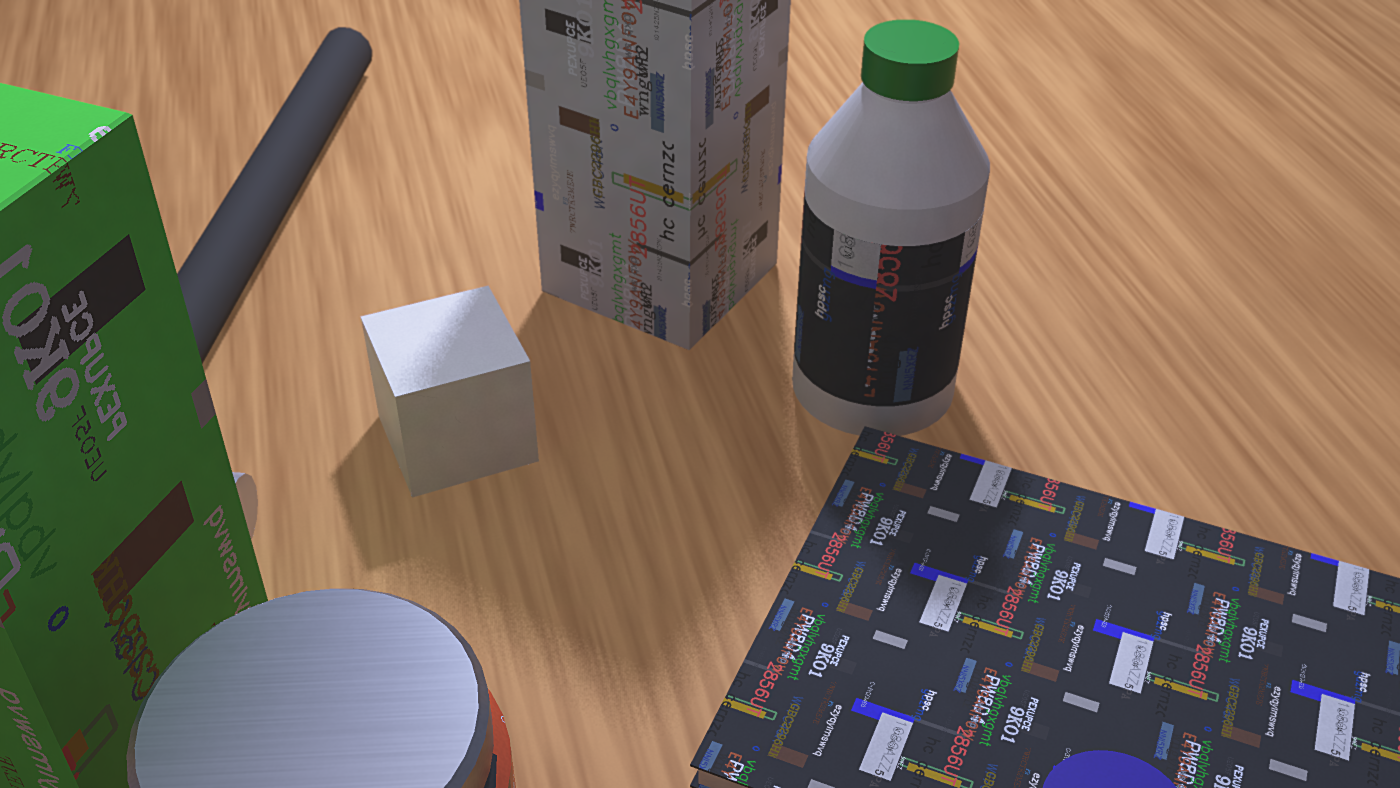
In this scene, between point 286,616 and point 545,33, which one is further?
point 545,33

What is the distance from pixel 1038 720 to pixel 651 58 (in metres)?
0.248

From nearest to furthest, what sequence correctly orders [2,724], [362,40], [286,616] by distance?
[286,616], [2,724], [362,40]

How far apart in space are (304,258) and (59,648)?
0.308 metres

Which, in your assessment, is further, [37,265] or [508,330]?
[508,330]

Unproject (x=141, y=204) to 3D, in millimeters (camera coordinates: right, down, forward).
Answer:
(-120, -41, 312)

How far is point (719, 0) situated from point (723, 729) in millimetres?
237

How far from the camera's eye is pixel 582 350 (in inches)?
22.18

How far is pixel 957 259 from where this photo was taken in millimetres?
484

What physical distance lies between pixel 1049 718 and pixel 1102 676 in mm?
24

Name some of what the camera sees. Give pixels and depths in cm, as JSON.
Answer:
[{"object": "bottle", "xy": [889, 239], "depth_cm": 47.1}]

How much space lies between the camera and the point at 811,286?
0.503 metres

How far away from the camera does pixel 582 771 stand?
1.371 ft

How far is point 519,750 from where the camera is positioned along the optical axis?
42.3cm

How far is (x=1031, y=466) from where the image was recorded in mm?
516

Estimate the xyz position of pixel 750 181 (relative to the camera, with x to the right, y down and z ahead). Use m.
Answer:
(0.019, -0.081, 0.556)

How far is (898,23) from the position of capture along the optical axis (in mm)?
467

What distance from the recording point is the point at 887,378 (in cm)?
50.9
